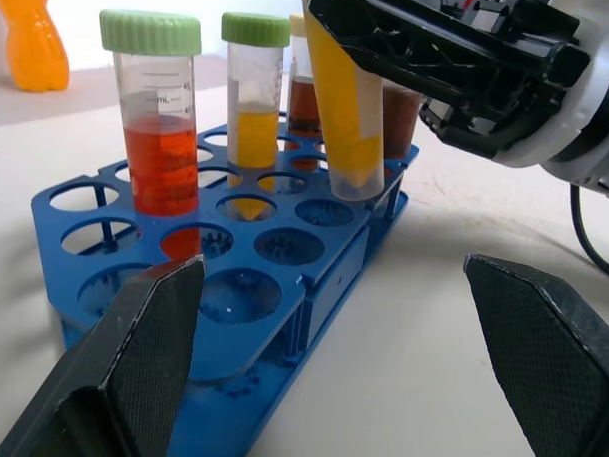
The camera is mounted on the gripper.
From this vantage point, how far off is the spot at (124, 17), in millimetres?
130 millimetres

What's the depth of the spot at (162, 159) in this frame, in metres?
0.158 metres

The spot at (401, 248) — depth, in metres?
0.251 metres

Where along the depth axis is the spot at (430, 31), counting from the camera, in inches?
5.4 inches

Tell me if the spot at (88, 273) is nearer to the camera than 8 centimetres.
No

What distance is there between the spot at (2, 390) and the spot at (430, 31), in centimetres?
19.6 centimetres

